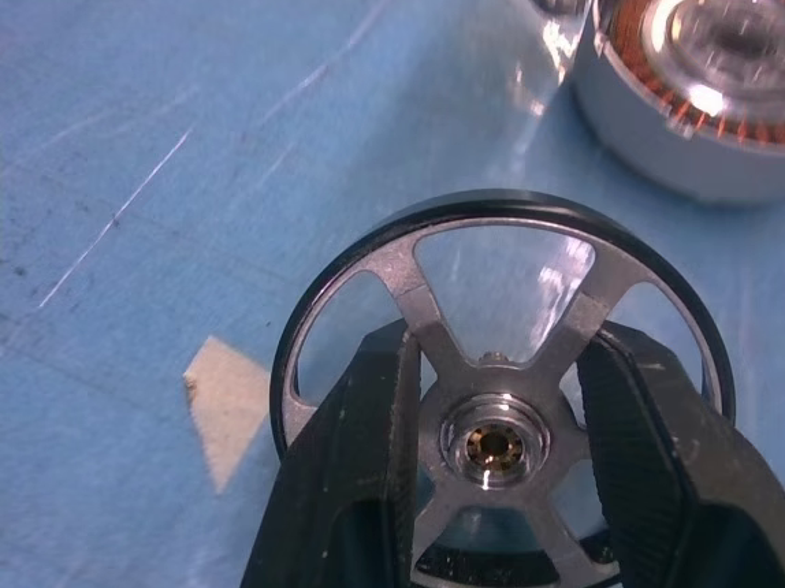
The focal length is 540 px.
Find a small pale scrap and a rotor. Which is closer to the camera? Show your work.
Small pale scrap: at (224, 393), depth ≈ 13.1 cm
Rotor: at (446, 349), depth ≈ 9.0 cm
Depths: 9.0 < 13.1
Closer: rotor
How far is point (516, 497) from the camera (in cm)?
9.3
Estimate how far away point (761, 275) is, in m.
0.15
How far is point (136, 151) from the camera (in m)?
0.16
